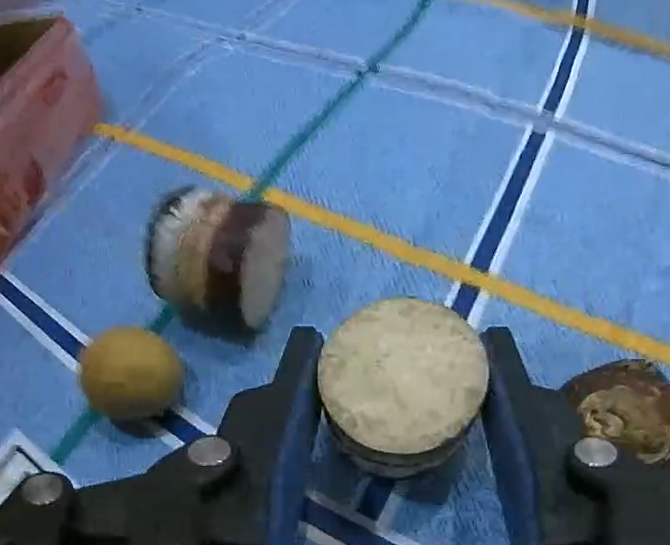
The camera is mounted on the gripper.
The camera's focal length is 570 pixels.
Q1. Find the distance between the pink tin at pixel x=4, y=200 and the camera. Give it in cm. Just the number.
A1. 17.9

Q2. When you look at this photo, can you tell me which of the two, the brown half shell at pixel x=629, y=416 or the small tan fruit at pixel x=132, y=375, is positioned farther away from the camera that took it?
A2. small tan fruit

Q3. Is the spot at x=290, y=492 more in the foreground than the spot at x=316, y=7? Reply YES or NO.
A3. YES

